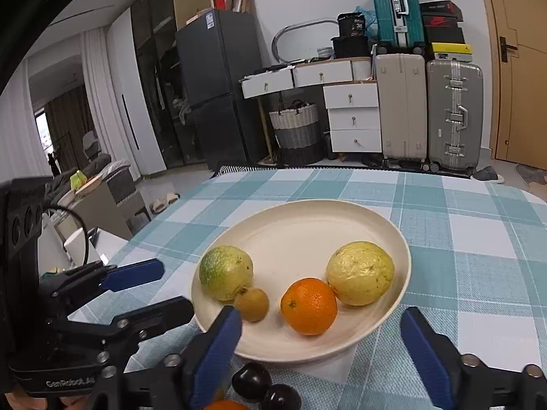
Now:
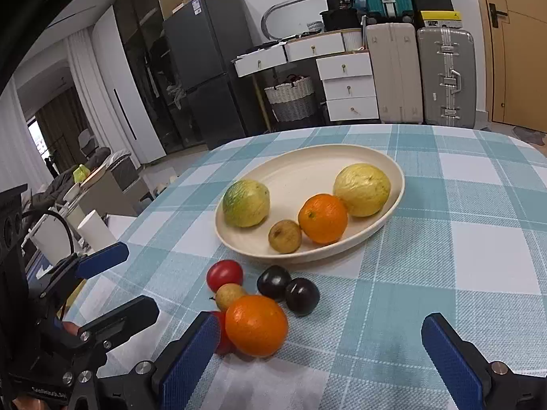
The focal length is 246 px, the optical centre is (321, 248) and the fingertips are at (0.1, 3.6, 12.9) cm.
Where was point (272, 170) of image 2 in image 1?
[262, 224]
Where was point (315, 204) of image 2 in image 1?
[299, 293]
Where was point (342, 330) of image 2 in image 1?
out of view
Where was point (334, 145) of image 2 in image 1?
[332, 201]
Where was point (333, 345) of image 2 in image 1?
out of view
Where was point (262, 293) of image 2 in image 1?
[237, 391]
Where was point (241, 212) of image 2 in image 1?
[217, 290]
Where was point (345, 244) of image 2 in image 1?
[334, 345]
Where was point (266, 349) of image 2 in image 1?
out of view
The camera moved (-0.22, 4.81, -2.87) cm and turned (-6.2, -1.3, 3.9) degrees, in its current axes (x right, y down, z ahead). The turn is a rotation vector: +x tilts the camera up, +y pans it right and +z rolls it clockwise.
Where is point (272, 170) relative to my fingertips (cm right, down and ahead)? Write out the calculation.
In image 1: (262, 224)
Lens distortion: too large to triangulate
Estimated depth ≈ 30.9 cm
Right of the camera ≈ -6.4 cm
Down from the camera ≈ -10.4 cm
From the fingertips = (right, down, depth) - fingertips = (-6.4, -10.4, 30.9) - (0.1, 3.6, 12.9) = (-6.5, -14.0, 18.0) cm
Would closing now pinch that exact spot? no
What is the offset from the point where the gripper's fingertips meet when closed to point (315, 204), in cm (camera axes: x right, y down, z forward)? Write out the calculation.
In image 1: (299, 293)
Lens distortion: small
Without the rotation = (299, 293) rotated by (6.2, 1.3, -3.9) degrees = (307, 267)
Parallax in y = 267 - 204 = 63 px
Pixels from centre = 267 - 248 = 19 px
Depth = (focal length * move down - pixels from centre * move ahead) / parallax = (246 * 4.81 - 19 * (-2.87)) / 63 = (1183.26 - (-54.53)) / 63 = 1237.79 / 63 = 19.6 cm
Right of the camera = (x - centre x) * depth / focal length = (315 - 321) * 19.6 / 246 = -0.5 cm
Down from the camera = (y - centre y) * depth / focal length = (204 - 248) * 19.6 / 246 = -3.5 cm
From the fingertips = (right, down, depth) - fingertips = (-0.5, -3.5, 19.6) - (0.1, 3.6, 12.9) = (-0.6, -7.1, 6.7) cm
Would closing now pinch that exact spot? no
